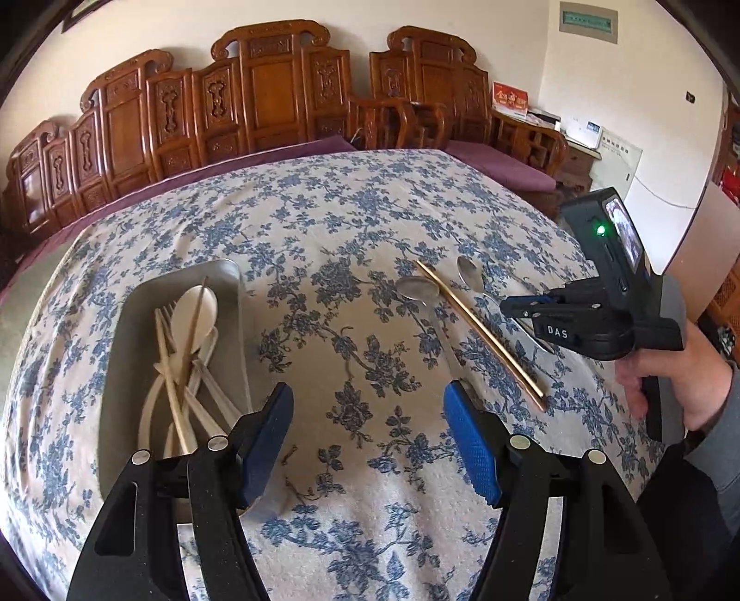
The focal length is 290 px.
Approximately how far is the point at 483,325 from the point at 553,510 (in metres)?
0.179

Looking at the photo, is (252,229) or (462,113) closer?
(252,229)

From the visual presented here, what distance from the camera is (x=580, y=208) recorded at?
128 mm

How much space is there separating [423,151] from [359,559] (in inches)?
31.49

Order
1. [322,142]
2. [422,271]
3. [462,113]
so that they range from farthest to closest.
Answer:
[462,113] → [322,142] → [422,271]

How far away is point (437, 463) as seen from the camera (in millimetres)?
173

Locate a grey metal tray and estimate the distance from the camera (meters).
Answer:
(231, 278), 0.232 meters

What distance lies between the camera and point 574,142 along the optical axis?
104.5 cm

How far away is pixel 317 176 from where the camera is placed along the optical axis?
49.1cm

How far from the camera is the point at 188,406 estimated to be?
172 mm

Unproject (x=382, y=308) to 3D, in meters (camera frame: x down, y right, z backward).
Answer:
(-0.006, 0.012, -0.268)

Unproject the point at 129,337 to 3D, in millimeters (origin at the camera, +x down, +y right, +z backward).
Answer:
(20, -208, -181)

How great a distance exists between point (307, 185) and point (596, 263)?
46.0cm

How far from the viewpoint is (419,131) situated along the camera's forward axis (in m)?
0.832

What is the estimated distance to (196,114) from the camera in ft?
2.653

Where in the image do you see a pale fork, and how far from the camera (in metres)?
[169, 310], 0.222 metres

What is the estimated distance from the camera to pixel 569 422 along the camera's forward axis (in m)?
0.188

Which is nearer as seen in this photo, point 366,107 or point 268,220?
point 268,220

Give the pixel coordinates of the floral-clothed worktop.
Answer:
[361, 222]

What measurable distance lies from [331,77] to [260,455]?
1.388m
